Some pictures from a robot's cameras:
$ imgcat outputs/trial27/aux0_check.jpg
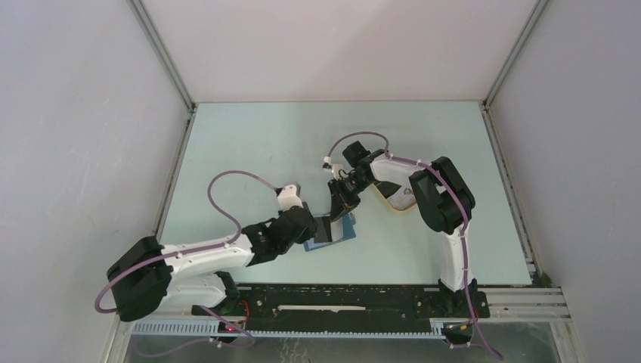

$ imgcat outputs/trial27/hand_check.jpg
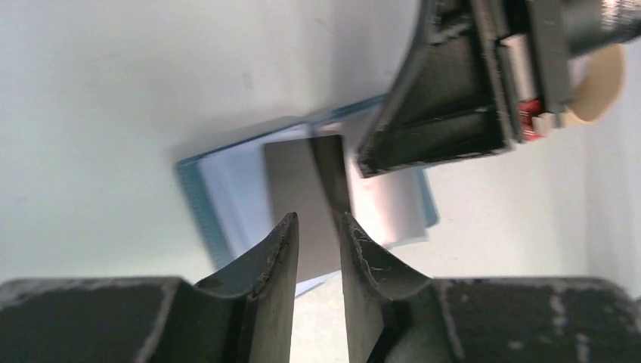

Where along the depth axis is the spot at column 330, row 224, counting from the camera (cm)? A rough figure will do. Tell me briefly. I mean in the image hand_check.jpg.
The spot at column 330, row 224 sits about 20 cm away.

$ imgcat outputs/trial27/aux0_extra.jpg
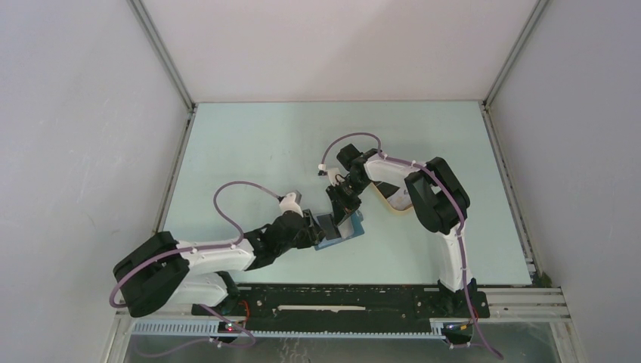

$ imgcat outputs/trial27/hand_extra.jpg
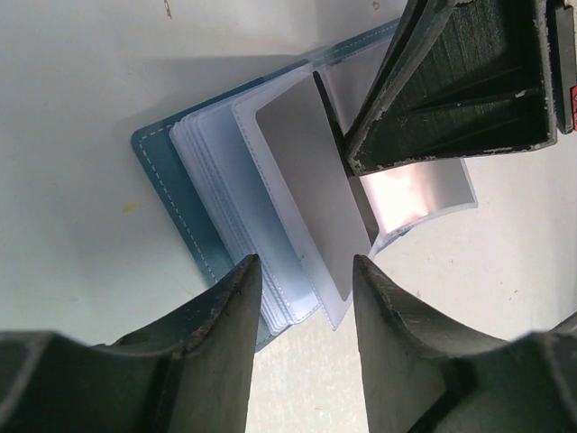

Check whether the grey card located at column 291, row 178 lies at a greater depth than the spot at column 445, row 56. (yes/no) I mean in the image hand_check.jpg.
Yes

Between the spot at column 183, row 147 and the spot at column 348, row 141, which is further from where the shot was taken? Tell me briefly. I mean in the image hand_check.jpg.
I'd go with the spot at column 348, row 141.

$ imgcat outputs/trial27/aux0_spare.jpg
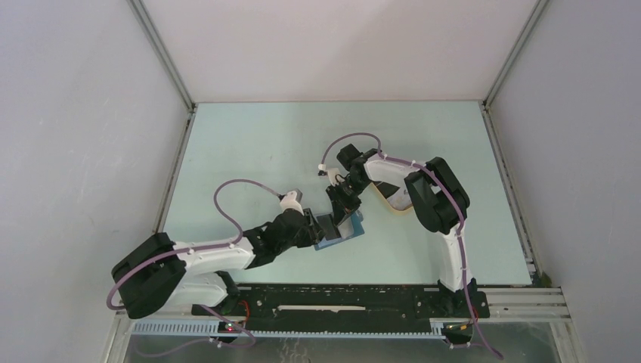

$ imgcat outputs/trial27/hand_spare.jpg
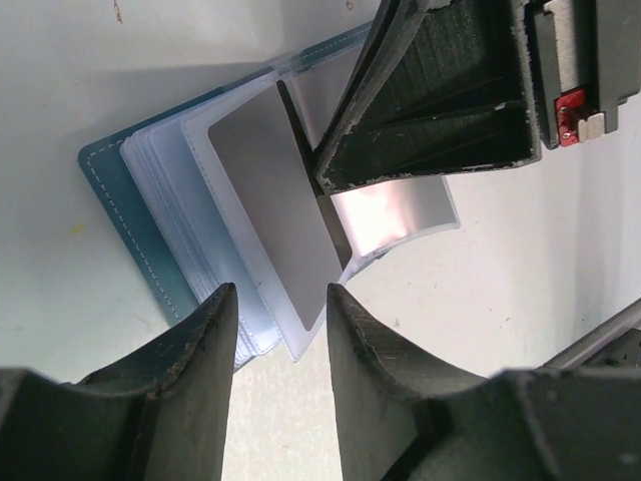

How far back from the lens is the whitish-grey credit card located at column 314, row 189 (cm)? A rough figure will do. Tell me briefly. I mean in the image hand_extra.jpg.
16 cm, roughly.

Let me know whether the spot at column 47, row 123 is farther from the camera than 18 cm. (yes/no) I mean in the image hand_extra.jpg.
No

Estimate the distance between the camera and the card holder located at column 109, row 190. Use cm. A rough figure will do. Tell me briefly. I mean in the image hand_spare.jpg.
Around 14 cm.

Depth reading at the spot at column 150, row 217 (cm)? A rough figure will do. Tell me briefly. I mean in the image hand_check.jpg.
Approximately 18 cm.

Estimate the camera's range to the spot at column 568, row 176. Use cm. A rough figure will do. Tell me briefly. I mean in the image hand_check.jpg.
About 33 cm.

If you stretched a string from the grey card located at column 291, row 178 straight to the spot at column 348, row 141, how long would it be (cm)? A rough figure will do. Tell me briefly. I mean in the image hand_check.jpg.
My estimate is 5 cm.

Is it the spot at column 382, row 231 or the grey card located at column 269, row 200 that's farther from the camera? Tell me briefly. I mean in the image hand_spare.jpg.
Farther: the spot at column 382, row 231

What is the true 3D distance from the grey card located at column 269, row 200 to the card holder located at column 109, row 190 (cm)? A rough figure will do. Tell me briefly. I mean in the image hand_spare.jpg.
Around 5 cm.

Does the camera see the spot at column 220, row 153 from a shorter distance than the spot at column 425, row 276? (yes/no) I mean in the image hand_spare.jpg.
Yes

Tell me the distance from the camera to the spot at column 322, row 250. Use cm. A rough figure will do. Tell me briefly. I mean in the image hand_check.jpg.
Its depth is about 20 cm.

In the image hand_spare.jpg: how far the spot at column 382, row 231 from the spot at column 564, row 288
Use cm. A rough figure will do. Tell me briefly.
I'd say 24 cm.

